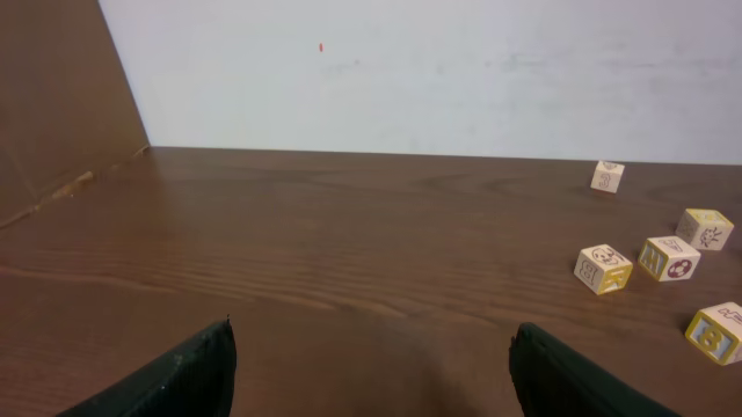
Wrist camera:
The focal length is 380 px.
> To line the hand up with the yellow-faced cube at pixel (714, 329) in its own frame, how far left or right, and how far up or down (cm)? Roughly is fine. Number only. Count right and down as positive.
[+24, +12]
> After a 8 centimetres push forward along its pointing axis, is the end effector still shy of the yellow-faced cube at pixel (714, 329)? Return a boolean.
True
